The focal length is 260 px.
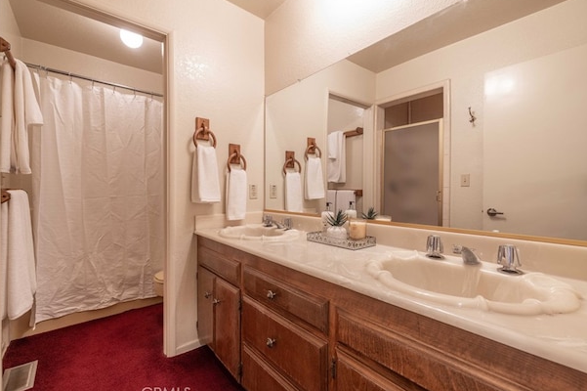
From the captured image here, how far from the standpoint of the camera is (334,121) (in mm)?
1571

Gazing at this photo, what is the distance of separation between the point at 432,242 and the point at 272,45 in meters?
1.79

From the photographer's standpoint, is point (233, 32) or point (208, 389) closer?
point (208, 389)

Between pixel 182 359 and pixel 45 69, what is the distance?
7.63 ft

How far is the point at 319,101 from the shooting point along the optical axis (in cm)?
167

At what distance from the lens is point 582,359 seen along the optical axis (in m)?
0.40

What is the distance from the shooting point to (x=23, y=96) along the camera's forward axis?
1476mm

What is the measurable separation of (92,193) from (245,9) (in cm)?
192

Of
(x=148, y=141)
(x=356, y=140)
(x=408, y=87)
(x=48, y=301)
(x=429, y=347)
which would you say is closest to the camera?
(x=429, y=347)

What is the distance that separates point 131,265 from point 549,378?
276 cm

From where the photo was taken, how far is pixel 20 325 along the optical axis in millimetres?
1935

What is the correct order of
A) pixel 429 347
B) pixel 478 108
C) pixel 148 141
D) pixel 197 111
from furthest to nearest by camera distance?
pixel 148 141 → pixel 197 111 → pixel 478 108 → pixel 429 347

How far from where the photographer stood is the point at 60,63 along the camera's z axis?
2.29 meters

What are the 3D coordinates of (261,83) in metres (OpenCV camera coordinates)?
(-0.25, -0.87, 2.04)

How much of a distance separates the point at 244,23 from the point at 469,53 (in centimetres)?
157

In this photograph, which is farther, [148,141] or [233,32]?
[148,141]

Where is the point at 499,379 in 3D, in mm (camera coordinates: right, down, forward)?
(391, 349, 490)

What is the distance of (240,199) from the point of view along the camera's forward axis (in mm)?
1843

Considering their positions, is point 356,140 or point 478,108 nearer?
point 478,108

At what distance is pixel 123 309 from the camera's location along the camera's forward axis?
93.7 inches

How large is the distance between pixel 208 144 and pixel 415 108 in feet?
4.17

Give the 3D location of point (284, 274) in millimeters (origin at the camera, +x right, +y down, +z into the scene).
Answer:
(-33, 304, 1016)

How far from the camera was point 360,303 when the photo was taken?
2.44 ft
